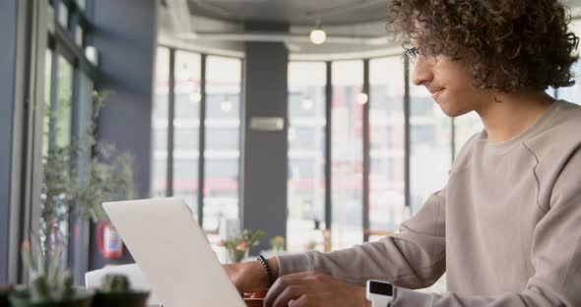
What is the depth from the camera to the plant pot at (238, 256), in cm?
438.3
